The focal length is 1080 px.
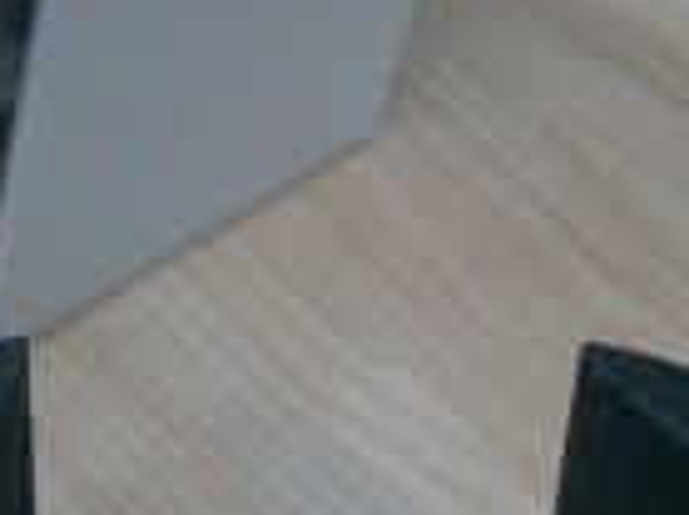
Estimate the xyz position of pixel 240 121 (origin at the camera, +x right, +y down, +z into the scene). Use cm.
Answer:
(-2.3, -2.9, 23.7)

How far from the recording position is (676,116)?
32.4 cm

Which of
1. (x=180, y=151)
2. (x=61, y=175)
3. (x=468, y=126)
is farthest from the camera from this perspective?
(x=468, y=126)

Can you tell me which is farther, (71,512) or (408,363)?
(408,363)

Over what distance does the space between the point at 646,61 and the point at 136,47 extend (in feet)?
0.633

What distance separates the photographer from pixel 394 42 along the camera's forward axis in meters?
0.268

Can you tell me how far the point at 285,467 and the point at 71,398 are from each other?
0.153 ft

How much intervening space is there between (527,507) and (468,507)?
13 millimetres

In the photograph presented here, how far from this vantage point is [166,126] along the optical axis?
218 mm

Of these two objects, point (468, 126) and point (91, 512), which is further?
point (468, 126)

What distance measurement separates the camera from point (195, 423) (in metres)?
0.221

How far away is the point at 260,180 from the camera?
261 millimetres

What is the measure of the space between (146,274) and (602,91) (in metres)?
0.151

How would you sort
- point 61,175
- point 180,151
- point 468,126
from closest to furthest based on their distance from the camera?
point 61,175
point 180,151
point 468,126

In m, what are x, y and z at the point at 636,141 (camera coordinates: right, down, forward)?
(0.078, -0.031, 0.314)

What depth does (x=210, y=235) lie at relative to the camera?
0.849 ft

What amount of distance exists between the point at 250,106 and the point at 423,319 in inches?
2.47

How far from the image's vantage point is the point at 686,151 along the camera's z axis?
12.37 inches

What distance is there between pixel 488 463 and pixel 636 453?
13.9cm

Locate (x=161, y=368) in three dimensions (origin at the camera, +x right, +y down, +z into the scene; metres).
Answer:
(-0.040, 0.024, 0.229)

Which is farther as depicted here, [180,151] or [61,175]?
[180,151]

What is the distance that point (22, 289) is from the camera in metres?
0.212

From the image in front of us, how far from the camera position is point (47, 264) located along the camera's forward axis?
0.699 feet
